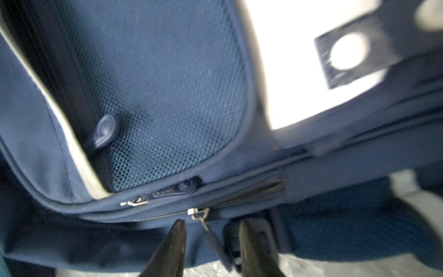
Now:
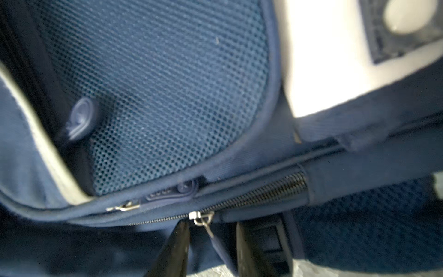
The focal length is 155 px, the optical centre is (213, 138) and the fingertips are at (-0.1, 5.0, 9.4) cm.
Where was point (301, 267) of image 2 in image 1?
[290, 264]
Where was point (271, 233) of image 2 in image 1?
[259, 229]
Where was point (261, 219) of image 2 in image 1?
[249, 215]
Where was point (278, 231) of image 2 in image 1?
[264, 228]
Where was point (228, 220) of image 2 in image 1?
[221, 215]
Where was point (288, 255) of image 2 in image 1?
[274, 249]
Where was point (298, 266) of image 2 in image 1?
[288, 262]
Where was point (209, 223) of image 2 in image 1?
[205, 218]
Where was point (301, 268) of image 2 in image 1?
[291, 264]
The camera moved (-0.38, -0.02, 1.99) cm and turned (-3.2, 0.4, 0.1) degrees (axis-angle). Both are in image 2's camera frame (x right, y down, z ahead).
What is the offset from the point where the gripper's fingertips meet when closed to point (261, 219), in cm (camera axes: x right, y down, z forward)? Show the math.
Same point in image 1: (249, 215)
Lens distortion: small
Corrected for the turn = (249, 215) rotated by (3.2, -0.4, -0.1) degrees = (247, 204)
Parallax in y = 204 - 219 = -15 px
Pixels from centre = 204 - 138 = 66 px
Depth = (focal length * move down - pixels from centre * move ahead) / parallax = (155 * (-0.02) - 66 * 1.99) / (-15) = (-3.1 - 131.34) / (-15) = -134.44 / (-15) = 9.0 cm
Right of the camera ≈ 2.8 cm
Down from the camera ≈ 4.4 cm
From the fingertips = (right, down, depth) - fingertips = (2.8, 4.4, 9.0) - (-0.1, 5.0, 9.4) = (2.9, -0.6, -0.4) cm
Between the fingers? maybe
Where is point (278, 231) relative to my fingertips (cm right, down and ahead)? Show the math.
Same point in image 1: (264, 228)
Lens distortion: small
Corrected for the turn = (264, 228) rotated by (3.2, -0.4, -0.1) degrees = (261, 217)
Parallax in x = 261 - 278 = -17 px
Pixels from centre = 261 - 213 = 48 px
Depth = (focal length * move right - pixels from centre * move ahead) / parallax = (155 * (-0.38) - 48 * 1.99) / (-17) = (-58.9 - 95.52) / (-17) = -154.42 / (-17) = 9.1 cm
Right of the camera ≈ 3.8 cm
Down from the camera ≈ 5.1 cm
From the fingertips = (right, down, depth) - fingertips = (3.8, 5.1, 9.1) - (-0.1, 5.0, 9.4) = (3.9, 0.1, -0.3) cm
Between the fingers? maybe
